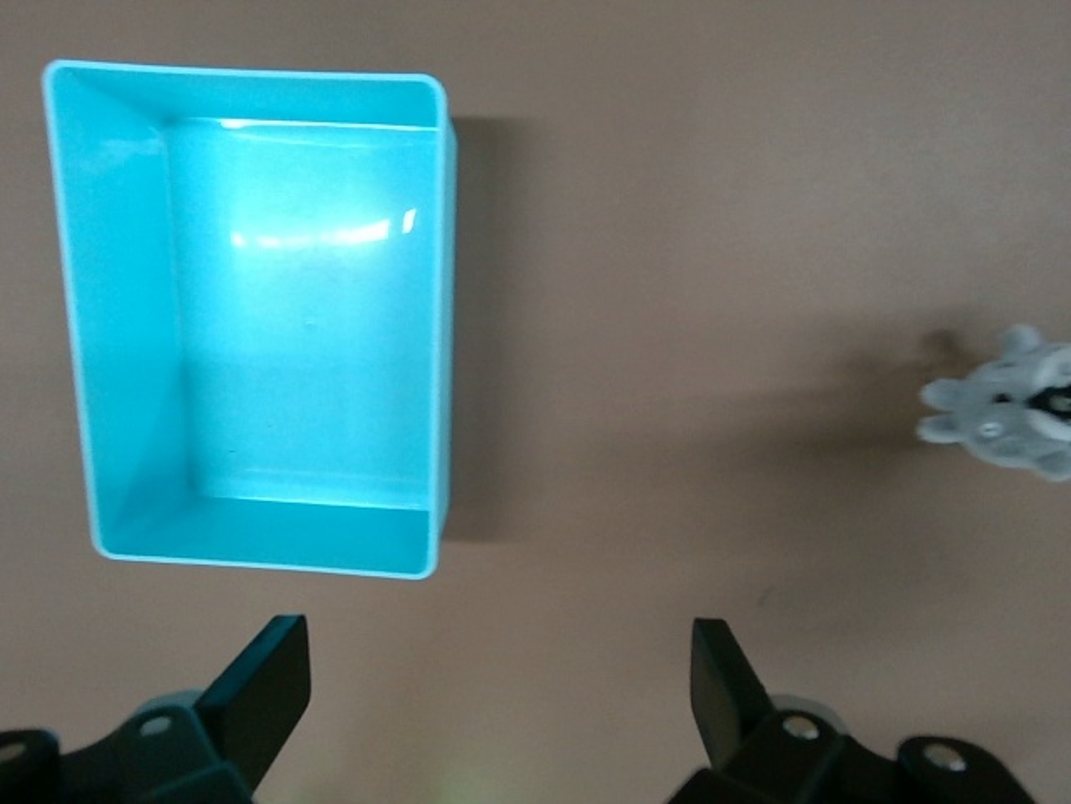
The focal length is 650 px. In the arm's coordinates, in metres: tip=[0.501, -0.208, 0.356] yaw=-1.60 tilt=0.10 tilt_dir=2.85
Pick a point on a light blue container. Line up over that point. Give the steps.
Light blue container: at (258, 218)
Going straight down, the gripper lands at: (539, 403)
Gap right in the image ≈ -0.213 m
Gap up in the image ≈ 0.148 m
Image right, in the arm's axes = (cos(yaw), sin(yaw)) = (cos(-1.60), sin(-1.60)) = (-0.029, -1.000)
Image up, in the arm's axes = (-sin(yaw), cos(yaw)) = (1.000, -0.029)
Move = gap right × image right + gap up × image up = -0.213 × (-0.029, -1.000) + 0.148 × (1.000, -0.029) = (0.154, 0.209) m
Target = tip + move = (0.501, -0.208) + (0.154, 0.209) = (0.655, 0.001) m
Length of the move = √(0.154² + 0.209²) = 0.260 m
Already lined up (within 0.02 m)? 0.260 ≥ 0.02, so no
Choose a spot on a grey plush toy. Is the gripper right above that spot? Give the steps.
Grey plush toy: at (1009, 411)
Going straight down, the gripper lands at: (539, 403)
Gap right in the image ≈ 0.290 m
Gap up in the image ≈ 0.012 m
Image right, in the arm's axes = (cos(yaw), sin(yaw)) = (cos(-1.60), sin(-1.60)) = (-0.029, -1.000)
Image up, in the arm's axes = (-sin(yaw), cos(yaw)) = (1.000, -0.029)
Move = gap right × image right + gap up × image up = 0.290 × (-0.029, -1.000) + 0.012 × (1.000, -0.029) = (0.004, -0.290) m
Target = tip + move = (0.501, -0.208) + (0.004, -0.290) = (0.505, -0.498) m
Length of the move = √(0.004² + (-0.290)²) = 0.290 m
Lined up (within 0.02 m)? 0.290 ≥ 0.02, so no
